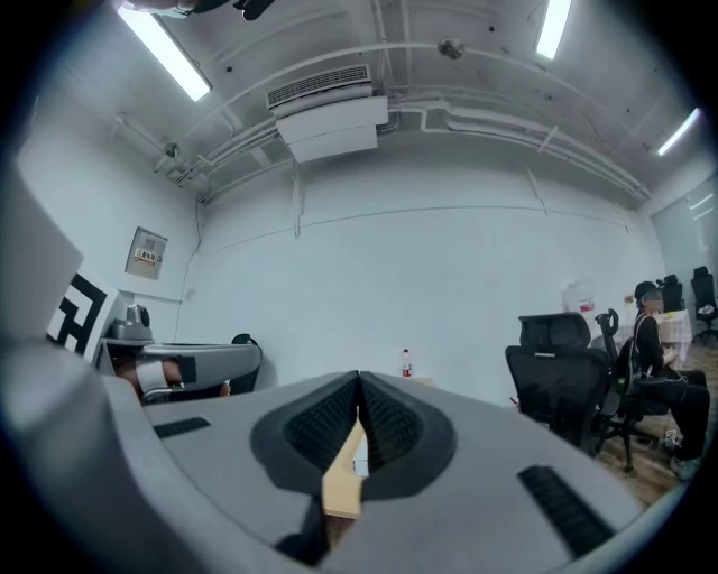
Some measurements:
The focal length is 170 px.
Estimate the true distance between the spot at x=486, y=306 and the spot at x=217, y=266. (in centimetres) It comes to 287cm.
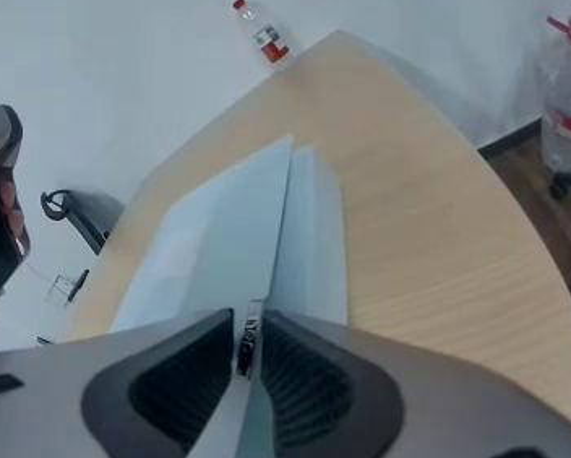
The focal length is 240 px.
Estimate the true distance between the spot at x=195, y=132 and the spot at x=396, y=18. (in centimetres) It comes to 76cm.
